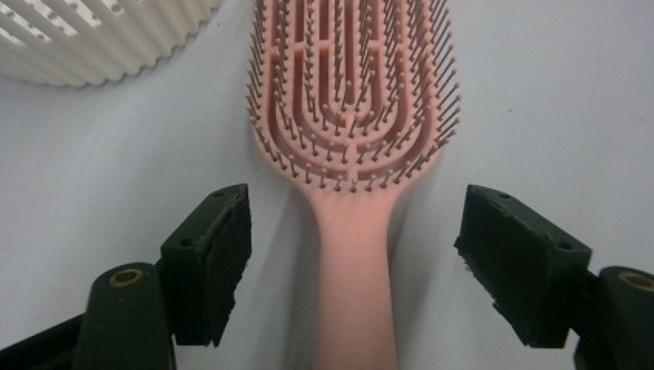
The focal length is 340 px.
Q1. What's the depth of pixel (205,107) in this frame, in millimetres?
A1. Approximately 134 mm

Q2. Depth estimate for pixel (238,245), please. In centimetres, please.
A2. Approximately 8.6 cm

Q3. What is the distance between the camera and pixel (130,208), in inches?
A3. Approximately 5.0 in

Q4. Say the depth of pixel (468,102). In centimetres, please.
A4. Approximately 13.5 cm

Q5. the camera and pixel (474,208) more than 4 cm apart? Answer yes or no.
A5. Yes

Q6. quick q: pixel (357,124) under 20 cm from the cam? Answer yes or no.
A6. Yes

